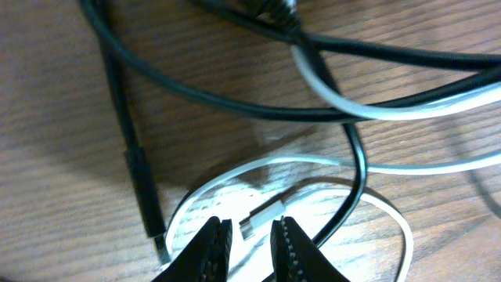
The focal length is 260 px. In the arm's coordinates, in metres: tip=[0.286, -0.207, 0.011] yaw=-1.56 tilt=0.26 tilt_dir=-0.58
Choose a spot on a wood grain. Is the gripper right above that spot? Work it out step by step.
Wood grain: at (73, 239)
Spot straight below the gripper: (243, 204)
Error right in the image ≈ -0.075 m
Error up in the image ≈ -0.013 m
Image right, in the arm's axes = (cos(yaw), sin(yaw)) = (cos(-1.56), sin(-1.56)) = (0.011, -1.000)
Image up, in the arm's axes = (-sin(yaw), cos(yaw)) = (1.000, 0.011)
Move = error right * image right + error up * image up = -0.075 * (0.011, -1.000) + (-0.013) * (1.000, 0.011) = (-0.014, 0.075) m
New position = tip + move = (0.286, -0.207) + (-0.014, 0.075) = (0.272, -0.132) m
Distance to move = sqrt((-0.014)^2 + 0.075^2) = 0.076 m
Lined up (within 0.02 m)? 0.076 >= 0.02, so no
